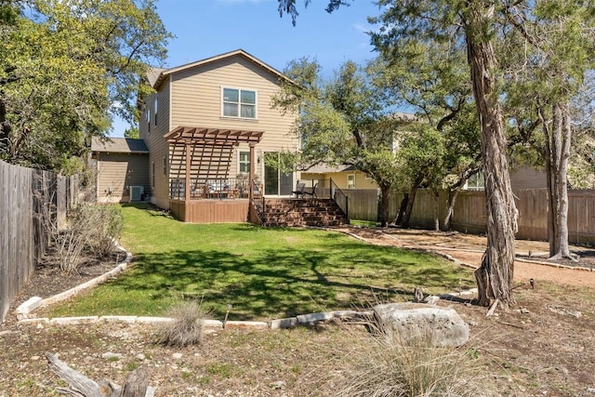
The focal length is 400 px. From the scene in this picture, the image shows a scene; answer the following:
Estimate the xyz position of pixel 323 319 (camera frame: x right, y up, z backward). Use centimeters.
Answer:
(31, -144, -480)

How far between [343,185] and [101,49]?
18.5 meters

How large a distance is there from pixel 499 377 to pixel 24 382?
3.84 meters

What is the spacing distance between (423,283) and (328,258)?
8.90 feet

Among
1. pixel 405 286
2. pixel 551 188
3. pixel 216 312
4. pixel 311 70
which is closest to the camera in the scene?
pixel 216 312

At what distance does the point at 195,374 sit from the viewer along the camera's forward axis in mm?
3432

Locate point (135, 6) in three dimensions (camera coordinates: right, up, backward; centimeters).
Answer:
(-649, 766, -1606)

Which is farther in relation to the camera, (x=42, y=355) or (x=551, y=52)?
(x=551, y=52)

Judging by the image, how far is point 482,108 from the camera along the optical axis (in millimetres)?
5223

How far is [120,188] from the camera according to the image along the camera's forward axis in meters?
22.5

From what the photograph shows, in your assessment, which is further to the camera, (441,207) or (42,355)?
(441,207)

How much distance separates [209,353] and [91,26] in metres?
11.9

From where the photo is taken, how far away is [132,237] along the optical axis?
37.6 ft

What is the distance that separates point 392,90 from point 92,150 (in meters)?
16.1

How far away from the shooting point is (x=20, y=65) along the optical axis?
7.64m

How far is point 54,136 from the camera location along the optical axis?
35.6 feet

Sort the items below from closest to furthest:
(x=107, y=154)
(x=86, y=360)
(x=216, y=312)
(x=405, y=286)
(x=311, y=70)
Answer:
(x=86, y=360)
(x=216, y=312)
(x=405, y=286)
(x=311, y=70)
(x=107, y=154)

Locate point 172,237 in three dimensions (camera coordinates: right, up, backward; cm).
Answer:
(-361, -113, -1160)

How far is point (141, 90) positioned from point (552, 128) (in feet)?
53.8

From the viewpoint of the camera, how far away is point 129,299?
5648mm

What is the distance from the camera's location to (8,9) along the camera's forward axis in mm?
8641

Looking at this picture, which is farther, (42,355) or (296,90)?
(296,90)

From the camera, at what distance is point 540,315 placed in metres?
4.88
